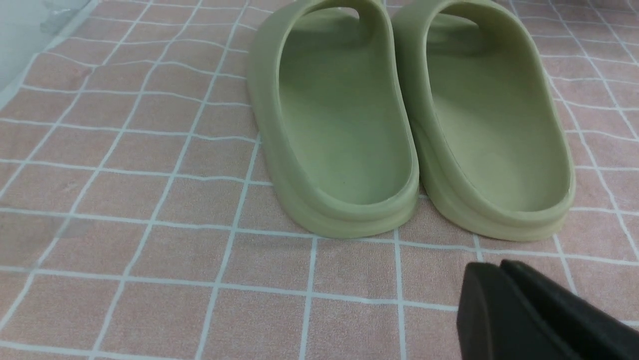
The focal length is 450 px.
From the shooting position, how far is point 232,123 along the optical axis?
333 millimetres

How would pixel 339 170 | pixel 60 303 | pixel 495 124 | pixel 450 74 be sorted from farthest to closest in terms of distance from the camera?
pixel 450 74 > pixel 495 124 > pixel 339 170 > pixel 60 303

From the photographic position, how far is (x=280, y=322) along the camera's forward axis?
0.228 metres

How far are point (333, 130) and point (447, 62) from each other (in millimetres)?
128

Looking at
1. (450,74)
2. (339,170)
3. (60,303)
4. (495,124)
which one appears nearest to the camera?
(60,303)

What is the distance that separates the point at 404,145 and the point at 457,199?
0.046 metres

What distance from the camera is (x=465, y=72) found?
36.1 cm

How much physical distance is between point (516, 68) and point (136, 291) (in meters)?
0.290

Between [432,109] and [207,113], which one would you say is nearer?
[432,109]

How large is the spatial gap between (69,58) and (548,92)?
0.377 metres

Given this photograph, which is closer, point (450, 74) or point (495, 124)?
point (495, 124)

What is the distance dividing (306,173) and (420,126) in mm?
92

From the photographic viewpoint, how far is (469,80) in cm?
35.3

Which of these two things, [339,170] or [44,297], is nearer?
[44,297]

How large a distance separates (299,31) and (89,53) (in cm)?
18.2

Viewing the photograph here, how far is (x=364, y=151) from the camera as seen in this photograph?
291 millimetres

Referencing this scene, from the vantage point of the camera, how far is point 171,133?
32.2 cm

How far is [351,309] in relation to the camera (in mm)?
235

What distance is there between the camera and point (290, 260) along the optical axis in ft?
0.832

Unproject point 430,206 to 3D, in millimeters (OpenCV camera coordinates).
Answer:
(69, 13, 286)

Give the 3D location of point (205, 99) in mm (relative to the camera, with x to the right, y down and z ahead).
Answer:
(-90, -67, 352)

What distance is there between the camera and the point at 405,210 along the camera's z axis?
25.9 cm

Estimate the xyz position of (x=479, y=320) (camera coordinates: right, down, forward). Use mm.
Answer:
(35, 30, 100)
